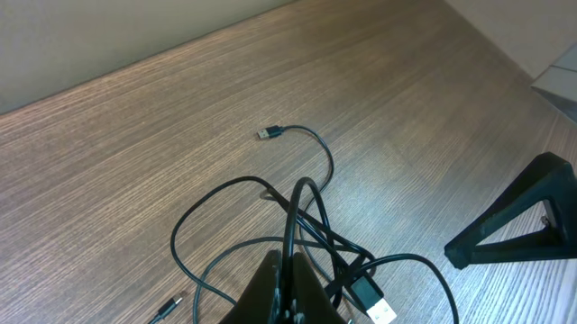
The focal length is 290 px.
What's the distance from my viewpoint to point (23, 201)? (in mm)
267 mm.
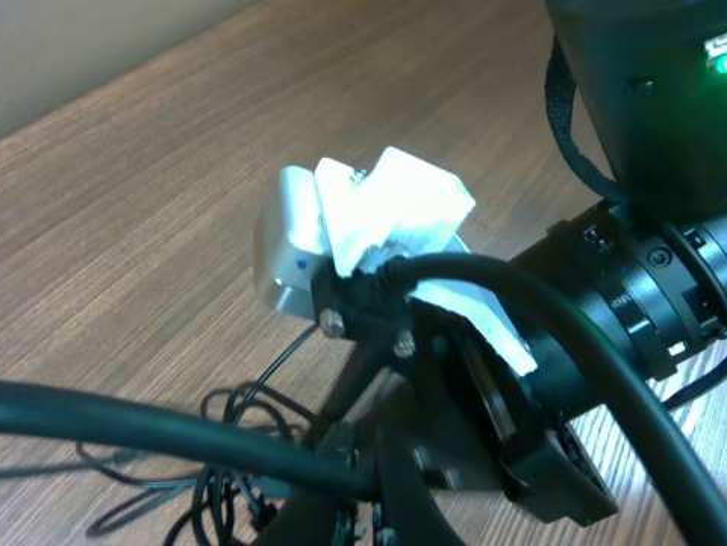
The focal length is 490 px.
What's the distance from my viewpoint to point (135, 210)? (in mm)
419 mm.
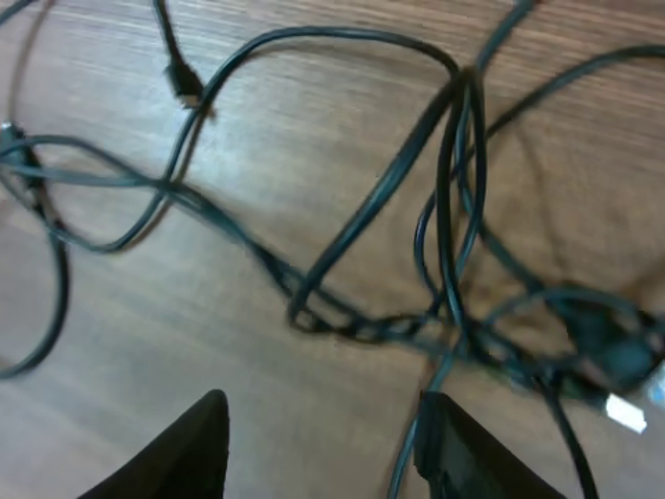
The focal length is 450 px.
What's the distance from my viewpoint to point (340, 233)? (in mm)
176 mm.
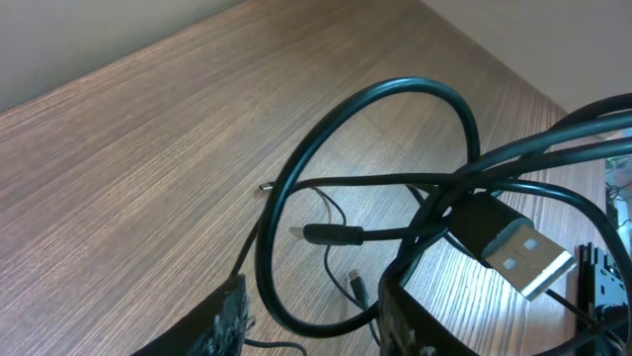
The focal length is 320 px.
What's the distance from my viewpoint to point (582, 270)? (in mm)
524 mm.
